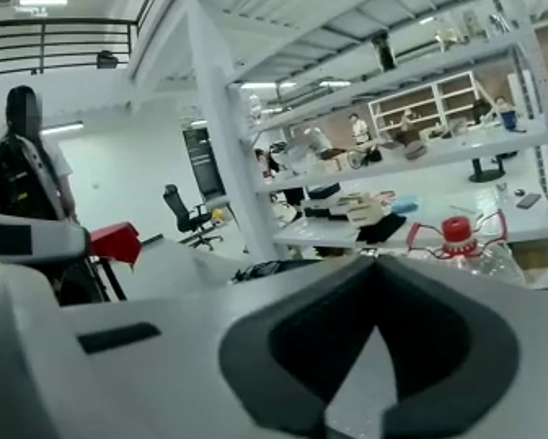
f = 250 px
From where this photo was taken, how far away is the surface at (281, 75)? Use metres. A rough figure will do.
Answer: 1.9 m
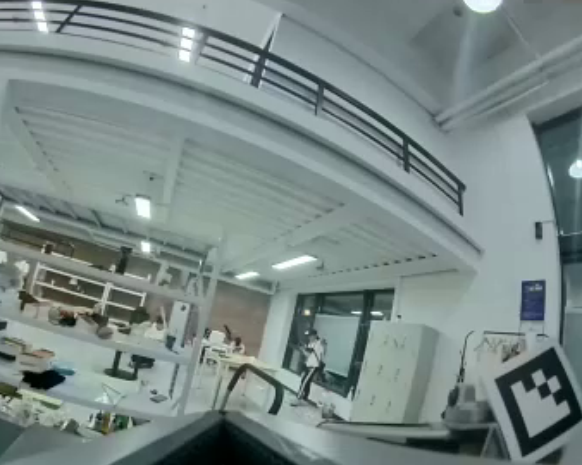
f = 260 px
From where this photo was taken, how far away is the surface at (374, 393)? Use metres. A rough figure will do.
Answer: 3.3 m
